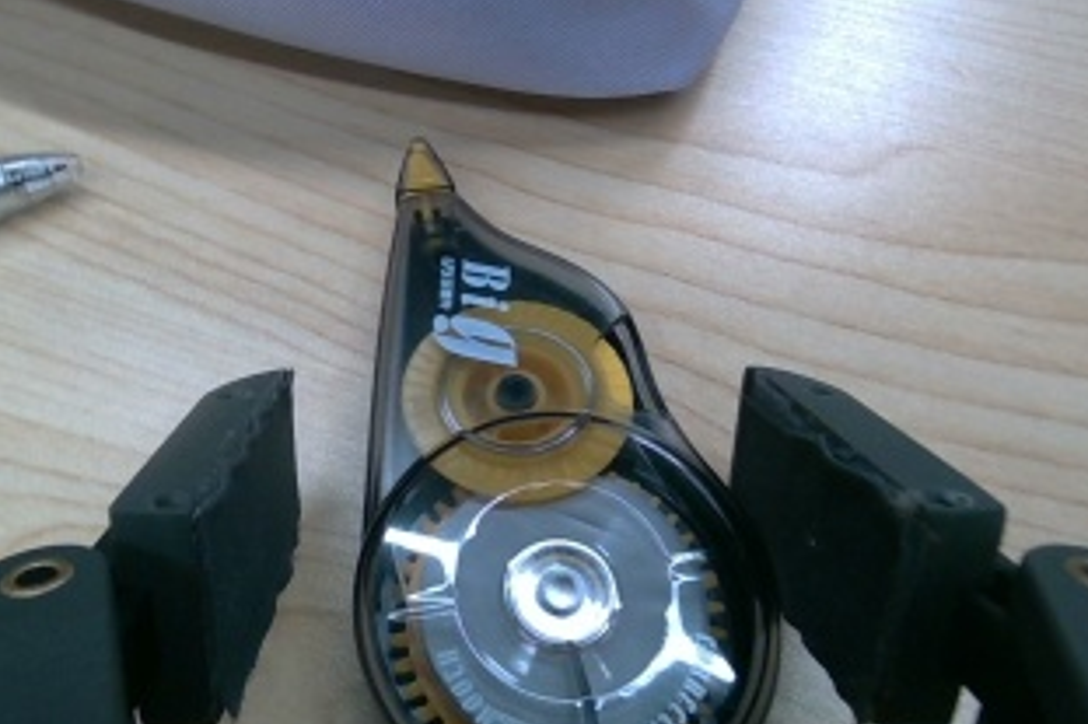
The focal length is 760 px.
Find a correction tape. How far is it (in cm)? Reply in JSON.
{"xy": [571, 617], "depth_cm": 7.7}
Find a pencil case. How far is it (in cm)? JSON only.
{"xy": [550, 26], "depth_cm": 12.3}
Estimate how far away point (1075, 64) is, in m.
0.151
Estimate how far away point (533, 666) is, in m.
0.075
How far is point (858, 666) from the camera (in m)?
0.067
